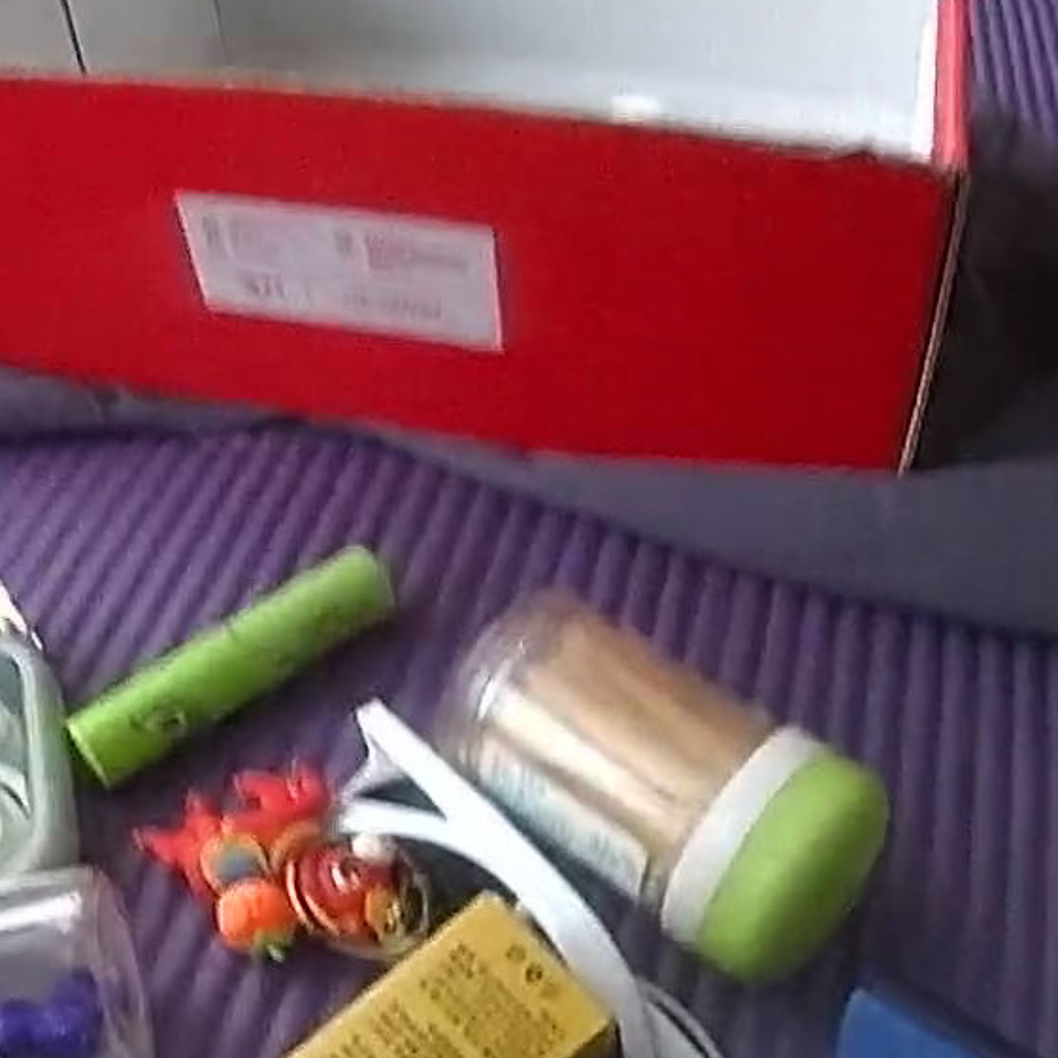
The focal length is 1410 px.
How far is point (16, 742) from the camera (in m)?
0.300
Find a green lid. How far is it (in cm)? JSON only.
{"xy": [813, 840], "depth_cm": 23.3}
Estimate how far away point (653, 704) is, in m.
0.260
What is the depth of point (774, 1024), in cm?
25.4
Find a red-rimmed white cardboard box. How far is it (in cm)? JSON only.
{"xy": [521, 115], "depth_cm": 27.2}
